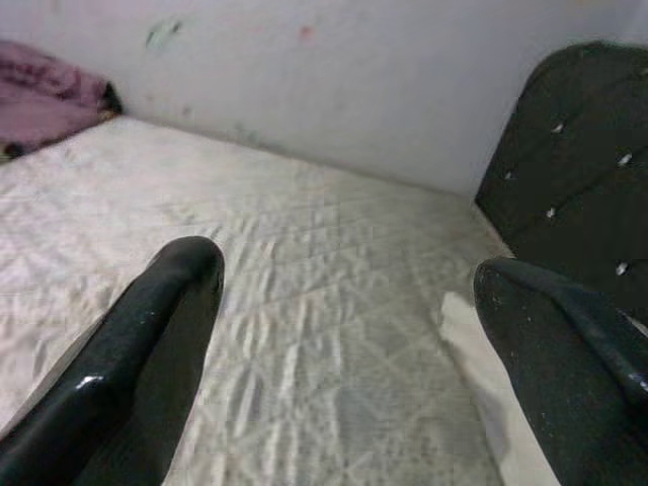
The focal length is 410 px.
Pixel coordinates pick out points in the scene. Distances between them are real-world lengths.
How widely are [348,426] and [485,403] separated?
0.20m

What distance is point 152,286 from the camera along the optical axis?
2.93 inches

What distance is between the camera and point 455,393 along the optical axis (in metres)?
0.67

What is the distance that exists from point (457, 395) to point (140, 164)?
3.101 feet

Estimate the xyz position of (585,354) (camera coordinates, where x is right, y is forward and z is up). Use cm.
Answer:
(4.2, 6.6, -1.8)

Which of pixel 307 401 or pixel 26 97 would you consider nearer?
pixel 307 401

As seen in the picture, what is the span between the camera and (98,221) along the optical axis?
834 millimetres

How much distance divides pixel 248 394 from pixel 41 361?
271 mm

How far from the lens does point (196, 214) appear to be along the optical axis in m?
0.95

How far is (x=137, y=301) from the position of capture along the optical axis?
0.07 metres

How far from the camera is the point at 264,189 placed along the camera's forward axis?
114.3 centimetres

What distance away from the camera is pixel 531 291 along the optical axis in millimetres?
81

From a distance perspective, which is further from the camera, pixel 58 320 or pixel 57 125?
pixel 57 125

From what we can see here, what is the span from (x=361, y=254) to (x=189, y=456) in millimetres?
591

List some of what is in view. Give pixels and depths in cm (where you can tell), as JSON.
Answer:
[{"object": "pale wall", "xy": [334, 82]}, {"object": "quilted mattress", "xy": [305, 305], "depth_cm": 76.0}]

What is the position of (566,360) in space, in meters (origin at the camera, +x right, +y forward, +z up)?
(0.041, 0.070, -0.020)

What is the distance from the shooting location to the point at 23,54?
1260mm

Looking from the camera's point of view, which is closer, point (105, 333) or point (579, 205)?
point (105, 333)
